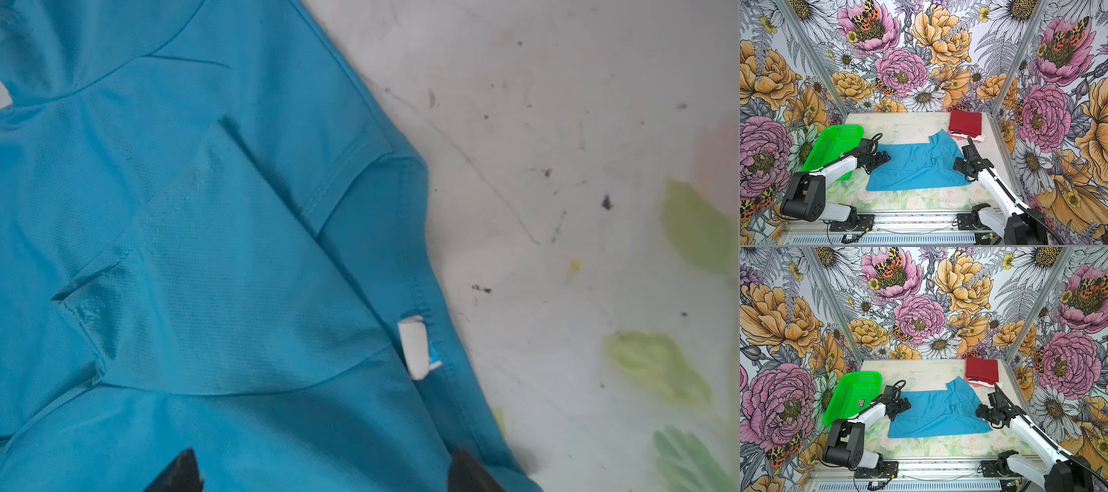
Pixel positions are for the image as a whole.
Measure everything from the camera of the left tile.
1. Do you need to move left to be aligned with the small white label at (416, 347)?
Options: Yes | No
No
